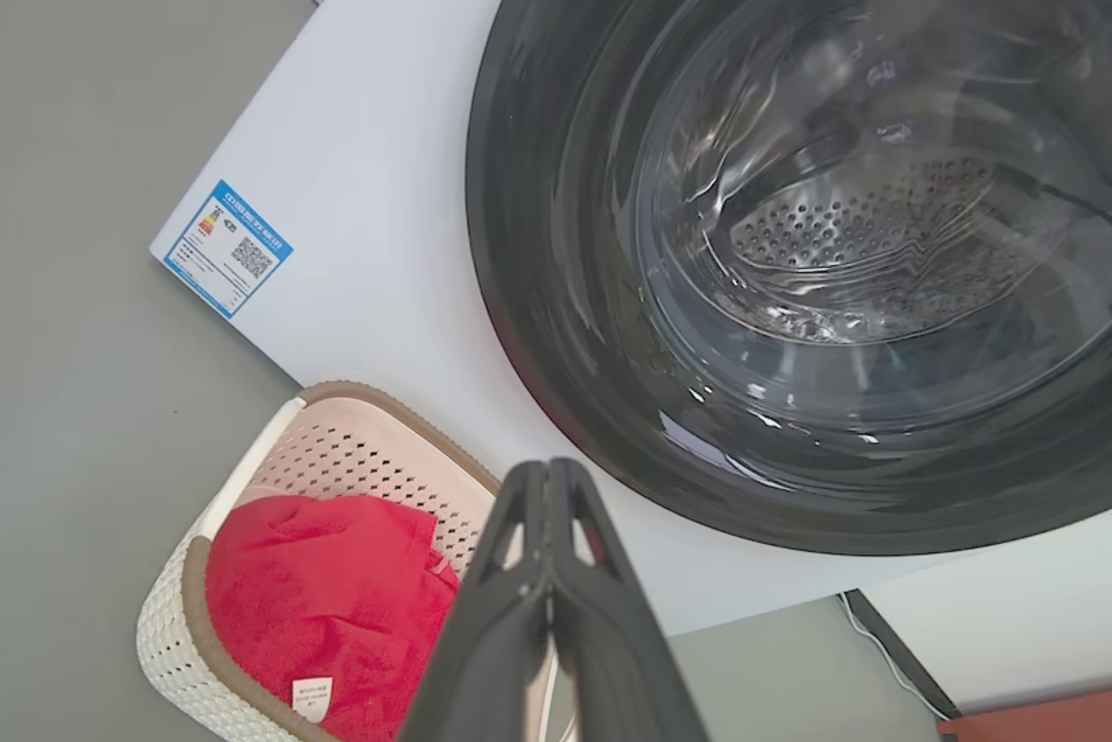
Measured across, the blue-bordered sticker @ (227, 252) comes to 2.9 inches.
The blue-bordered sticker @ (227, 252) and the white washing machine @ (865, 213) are 19.3 inches apart.
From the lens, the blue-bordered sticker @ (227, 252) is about 21.8 inches away.
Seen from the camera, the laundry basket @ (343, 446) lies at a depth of 21.7 inches.
